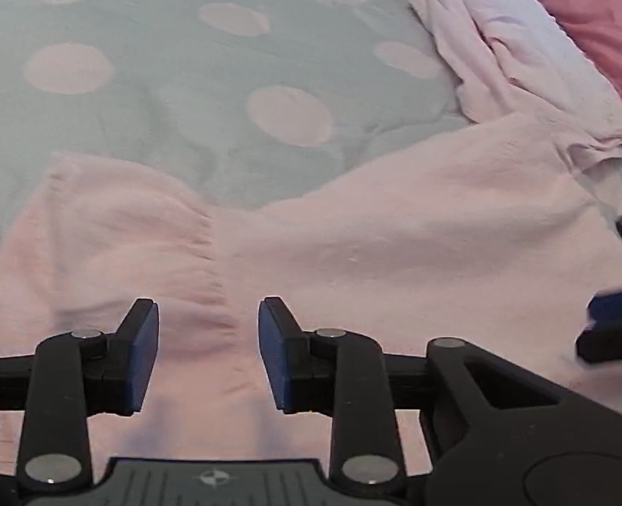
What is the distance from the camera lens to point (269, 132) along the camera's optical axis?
38.6 centimetres

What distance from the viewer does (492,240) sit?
340 millimetres

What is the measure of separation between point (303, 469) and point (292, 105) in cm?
37.7

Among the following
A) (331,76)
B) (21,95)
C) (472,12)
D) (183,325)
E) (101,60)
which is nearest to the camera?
(183,325)

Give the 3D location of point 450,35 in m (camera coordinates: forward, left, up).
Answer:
(0.524, -0.155, 0.222)

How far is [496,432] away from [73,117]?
1.140 ft

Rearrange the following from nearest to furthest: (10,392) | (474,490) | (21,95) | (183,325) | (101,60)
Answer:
(474,490)
(10,392)
(183,325)
(21,95)
(101,60)

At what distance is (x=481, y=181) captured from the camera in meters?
0.36

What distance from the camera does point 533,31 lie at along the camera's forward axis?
534 mm

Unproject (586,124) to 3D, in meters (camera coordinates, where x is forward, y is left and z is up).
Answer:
(0.476, -0.281, 0.116)

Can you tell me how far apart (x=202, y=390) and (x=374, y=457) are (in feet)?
0.45

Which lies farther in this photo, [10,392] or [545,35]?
[545,35]

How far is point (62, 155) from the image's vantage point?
31.4 centimetres

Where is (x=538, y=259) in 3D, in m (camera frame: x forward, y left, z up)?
(0.364, -0.165, -0.008)

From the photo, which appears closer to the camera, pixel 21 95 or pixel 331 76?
pixel 21 95

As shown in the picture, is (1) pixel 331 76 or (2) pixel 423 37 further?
(2) pixel 423 37

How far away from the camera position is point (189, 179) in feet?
1.10

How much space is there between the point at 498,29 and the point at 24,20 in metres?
0.48

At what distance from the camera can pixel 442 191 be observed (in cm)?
34.1

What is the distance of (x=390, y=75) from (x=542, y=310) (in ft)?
0.87

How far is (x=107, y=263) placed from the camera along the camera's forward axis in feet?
0.62

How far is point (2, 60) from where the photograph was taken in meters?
0.35

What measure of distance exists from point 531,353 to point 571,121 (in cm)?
26.6
